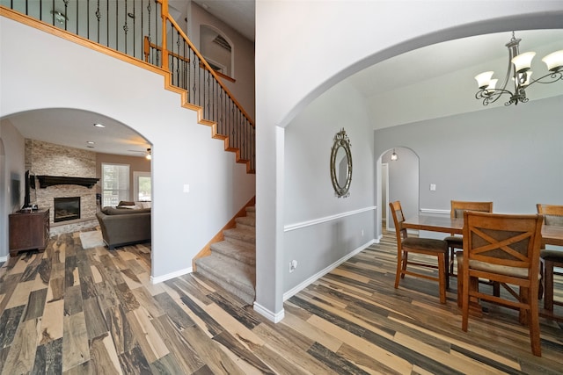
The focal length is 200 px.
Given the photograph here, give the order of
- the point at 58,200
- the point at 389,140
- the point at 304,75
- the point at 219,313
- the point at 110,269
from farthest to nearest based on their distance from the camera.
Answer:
the point at 58,200
the point at 389,140
the point at 110,269
the point at 219,313
the point at 304,75

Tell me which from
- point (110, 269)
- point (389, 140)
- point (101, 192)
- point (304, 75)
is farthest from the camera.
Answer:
point (101, 192)

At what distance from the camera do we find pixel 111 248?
13.1ft

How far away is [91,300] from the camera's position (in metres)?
2.17

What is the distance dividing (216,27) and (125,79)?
11.1 ft

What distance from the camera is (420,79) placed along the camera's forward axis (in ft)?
11.3

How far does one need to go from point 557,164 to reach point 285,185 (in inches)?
157

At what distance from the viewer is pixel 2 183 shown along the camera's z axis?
3322mm

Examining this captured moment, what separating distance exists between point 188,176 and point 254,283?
5.72ft

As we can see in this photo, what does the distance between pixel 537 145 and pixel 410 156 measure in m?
2.52

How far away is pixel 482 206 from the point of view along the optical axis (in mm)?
2715

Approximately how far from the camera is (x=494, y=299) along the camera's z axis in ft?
5.29

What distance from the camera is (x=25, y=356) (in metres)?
1.46

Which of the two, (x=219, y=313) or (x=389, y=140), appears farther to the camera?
(x=389, y=140)

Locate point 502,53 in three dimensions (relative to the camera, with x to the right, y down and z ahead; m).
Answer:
(3.02, -1.84, 2.74)

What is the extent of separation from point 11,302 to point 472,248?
4567 mm

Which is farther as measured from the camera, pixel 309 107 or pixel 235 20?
pixel 235 20

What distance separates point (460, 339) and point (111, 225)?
17.5 feet

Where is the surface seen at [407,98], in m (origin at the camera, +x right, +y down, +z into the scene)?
(2.40, -1.69, 3.81)

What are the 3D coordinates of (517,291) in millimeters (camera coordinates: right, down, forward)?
(2814, 1237, 2387)

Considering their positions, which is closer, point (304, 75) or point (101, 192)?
point (304, 75)

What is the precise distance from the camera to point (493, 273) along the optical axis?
5.44 ft

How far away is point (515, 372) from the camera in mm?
1340
